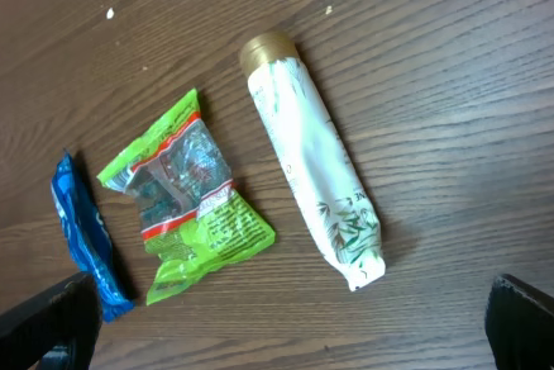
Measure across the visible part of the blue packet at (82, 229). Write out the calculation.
Physical size ≈ 18.5 cm
Opposite edges: (57, 165), (117, 315)
Size in the image = √((117 - 57)² + (315 - 165)²) = 162 px
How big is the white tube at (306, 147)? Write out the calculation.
Physical size ≈ 20.0 cm
Opposite edges: (256, 39), (370, 282)
Size in the image = √((370 - 256)² + (282 - 39)²) = 268 px
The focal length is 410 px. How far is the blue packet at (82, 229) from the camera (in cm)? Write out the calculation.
Depth = focal length · physical size / size in the image = 410 · 18.5 / 162 = 46.8 cm
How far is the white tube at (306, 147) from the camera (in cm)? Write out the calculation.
Depth = focal length · physical size / size in the image = 410 · 20.0 / 268 = 30.6 cm
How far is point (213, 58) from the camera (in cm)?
40.0
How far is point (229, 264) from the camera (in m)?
0.396
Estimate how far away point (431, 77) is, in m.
0.304
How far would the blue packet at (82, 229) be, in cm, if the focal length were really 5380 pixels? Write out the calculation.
Depth = focal length · physical size / size in the image = 5380 · 18.5 / 162 = 614.4 cm
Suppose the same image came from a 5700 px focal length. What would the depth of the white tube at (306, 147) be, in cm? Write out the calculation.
Depth = focal length · physical size / size in the image = 5700 · 20.0 / 268 = 425.4 cm
